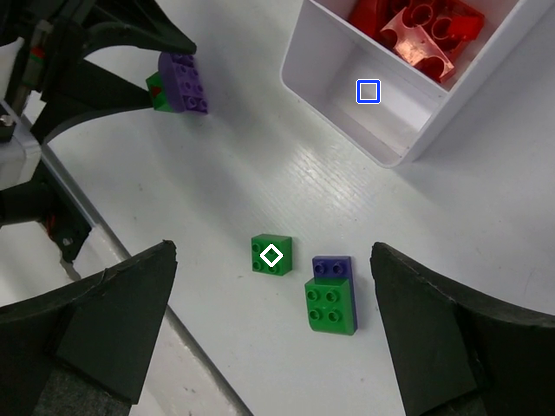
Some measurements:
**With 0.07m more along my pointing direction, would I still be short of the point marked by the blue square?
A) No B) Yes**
B

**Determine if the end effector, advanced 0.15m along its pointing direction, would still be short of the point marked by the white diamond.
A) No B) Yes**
A

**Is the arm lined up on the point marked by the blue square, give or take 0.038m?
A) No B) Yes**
A

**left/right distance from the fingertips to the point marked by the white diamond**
Left 0.006m.

